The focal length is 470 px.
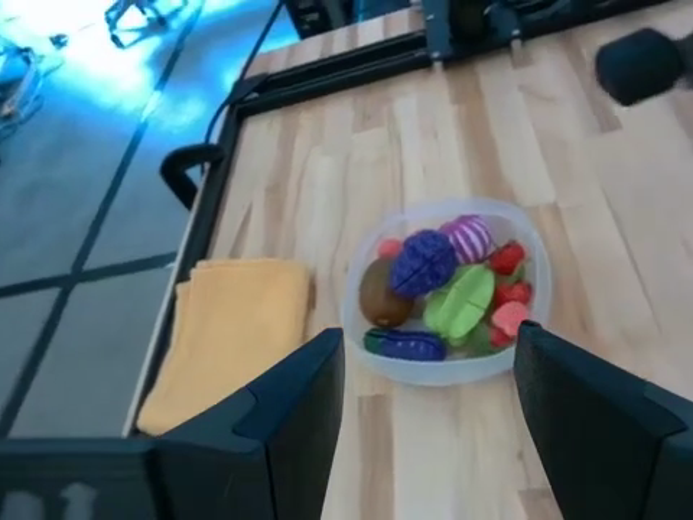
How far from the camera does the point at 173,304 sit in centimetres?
52.4

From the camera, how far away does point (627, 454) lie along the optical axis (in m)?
0.060

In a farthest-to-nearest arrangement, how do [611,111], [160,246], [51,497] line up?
1. [160,246]
2. [611,111]
3. [51,497]

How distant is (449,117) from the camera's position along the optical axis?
1.916ft

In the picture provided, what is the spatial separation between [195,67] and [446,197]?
3023 mm

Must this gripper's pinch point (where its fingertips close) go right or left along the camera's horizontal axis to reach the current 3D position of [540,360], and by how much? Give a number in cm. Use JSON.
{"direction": "right", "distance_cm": 1.8}

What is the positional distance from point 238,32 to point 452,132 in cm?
309.8

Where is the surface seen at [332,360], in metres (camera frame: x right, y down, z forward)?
(-0.002, 0.019, 0.090)

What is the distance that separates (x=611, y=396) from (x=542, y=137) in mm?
503

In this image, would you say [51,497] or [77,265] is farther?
[77,265]

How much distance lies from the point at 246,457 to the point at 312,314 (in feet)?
1.384

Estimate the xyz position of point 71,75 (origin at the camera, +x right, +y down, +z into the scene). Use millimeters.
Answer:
(-2075, -1395, 3703)

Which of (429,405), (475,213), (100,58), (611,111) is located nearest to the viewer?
(429,405)

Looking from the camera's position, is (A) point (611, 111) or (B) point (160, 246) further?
(B) point (160, 246)

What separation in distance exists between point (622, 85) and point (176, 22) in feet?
13.467

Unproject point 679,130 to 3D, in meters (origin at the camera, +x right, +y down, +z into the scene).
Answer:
(0.340, -0.132, 0.450)

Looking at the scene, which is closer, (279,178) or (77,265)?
(279,178)

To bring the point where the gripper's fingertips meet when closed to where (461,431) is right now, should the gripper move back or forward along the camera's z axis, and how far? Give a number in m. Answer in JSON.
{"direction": "forward", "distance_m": 0.248}

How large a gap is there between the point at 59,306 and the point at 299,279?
75.43 inches

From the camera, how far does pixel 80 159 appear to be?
9.237 ft

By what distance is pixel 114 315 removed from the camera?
6.097 ft

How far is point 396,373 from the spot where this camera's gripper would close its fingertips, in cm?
26.7

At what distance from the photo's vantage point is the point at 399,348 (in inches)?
14.97

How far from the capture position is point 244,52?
2975 mm

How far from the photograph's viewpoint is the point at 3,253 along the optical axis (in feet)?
8.013

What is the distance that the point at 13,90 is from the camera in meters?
3.796

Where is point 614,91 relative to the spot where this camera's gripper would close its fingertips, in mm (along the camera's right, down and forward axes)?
(153, -128, 179)
